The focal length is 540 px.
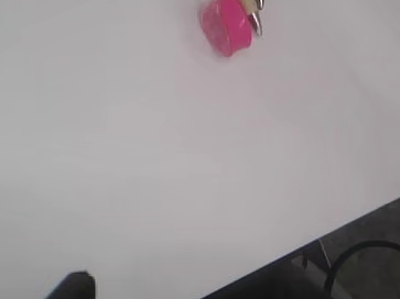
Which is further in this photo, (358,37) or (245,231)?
(358,37)

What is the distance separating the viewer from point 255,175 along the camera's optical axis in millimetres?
391

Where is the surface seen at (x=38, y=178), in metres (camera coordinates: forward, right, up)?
(0.345, -0.104, -0.019)

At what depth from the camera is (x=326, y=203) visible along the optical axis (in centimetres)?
40.8

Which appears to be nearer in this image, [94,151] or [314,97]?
[94,151]

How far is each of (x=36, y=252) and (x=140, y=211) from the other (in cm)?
7.3

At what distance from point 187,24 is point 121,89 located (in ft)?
0.218

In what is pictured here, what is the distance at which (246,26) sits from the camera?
1.172 feet

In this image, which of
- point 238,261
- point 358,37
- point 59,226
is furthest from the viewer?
point 358,37

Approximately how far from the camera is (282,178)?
39.7cm

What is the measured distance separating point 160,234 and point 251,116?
107mm

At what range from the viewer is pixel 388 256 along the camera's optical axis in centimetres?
141.4

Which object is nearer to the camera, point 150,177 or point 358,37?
point 150,177

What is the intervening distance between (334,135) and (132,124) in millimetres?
153

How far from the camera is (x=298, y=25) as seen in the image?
0.406 m

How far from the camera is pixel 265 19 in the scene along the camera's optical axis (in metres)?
0.398

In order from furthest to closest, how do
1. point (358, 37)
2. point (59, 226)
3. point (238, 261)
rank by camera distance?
point (358, 37) → point (238, 261) → point (59, 226)

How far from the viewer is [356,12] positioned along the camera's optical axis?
421 mm

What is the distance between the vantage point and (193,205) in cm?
37.5

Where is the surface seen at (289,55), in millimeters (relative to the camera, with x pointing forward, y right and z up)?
(403, 65, 69)

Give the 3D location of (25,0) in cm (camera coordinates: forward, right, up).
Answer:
(34.9, -11.2, 9.6)

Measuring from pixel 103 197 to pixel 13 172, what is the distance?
0.059 meters

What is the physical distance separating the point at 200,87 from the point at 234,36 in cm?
4.4
